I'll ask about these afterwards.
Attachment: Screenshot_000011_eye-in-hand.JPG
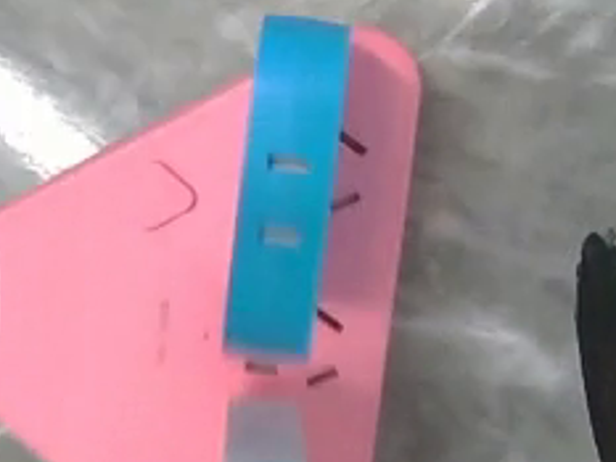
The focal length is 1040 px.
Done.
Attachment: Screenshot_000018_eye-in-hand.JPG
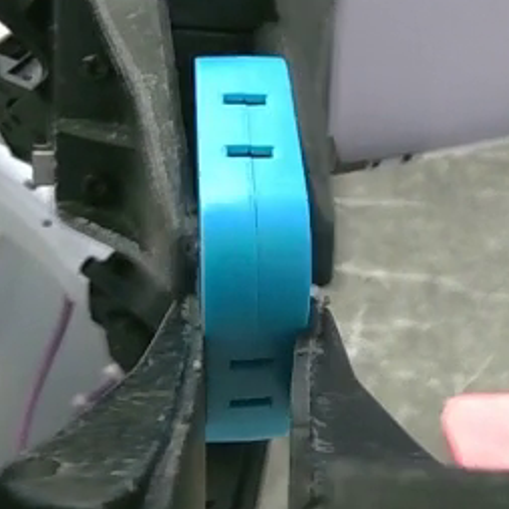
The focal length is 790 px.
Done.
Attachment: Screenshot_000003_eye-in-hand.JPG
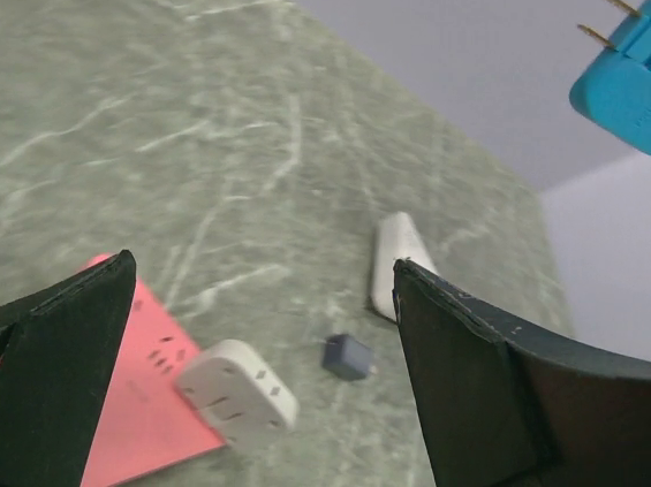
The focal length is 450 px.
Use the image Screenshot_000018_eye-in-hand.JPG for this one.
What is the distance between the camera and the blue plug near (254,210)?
The camera is 11.9 centimetres from the blue plug near (254,210).
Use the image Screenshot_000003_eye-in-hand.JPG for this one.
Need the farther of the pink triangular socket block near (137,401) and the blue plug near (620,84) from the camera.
It's the pink triangular socket block.
